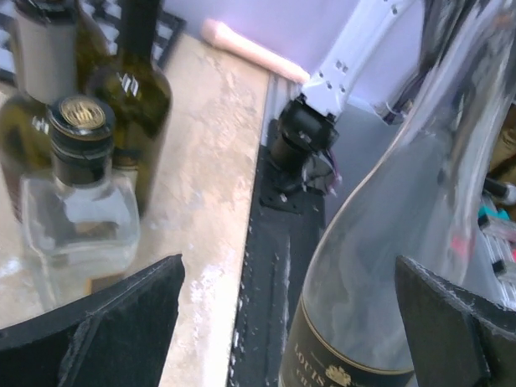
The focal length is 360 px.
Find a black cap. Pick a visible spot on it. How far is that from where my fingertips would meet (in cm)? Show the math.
Where the fingertips would meet: pixel (288, 263), depth ≈ 14.8 cm
Black cap: pixel (81, 117), depth ≈ 17.9 cm
Forward = object depth - fingertip depth = 17.9 - 14.8 = 3.1 cm
Right of the fingertips ≈ -10.6 cm
Down from the fingertips ≈ -6.8 cm
Straight-line distance = √(forward² + right² + down²) = √(3.1² + (-10.6)² + (-6.8)²) = 13.0 cm
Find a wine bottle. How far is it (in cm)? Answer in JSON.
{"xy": [407, 215], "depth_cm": 15.9}
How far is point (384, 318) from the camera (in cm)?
17.0
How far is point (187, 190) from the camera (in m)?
0.51
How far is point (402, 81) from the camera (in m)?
0.81
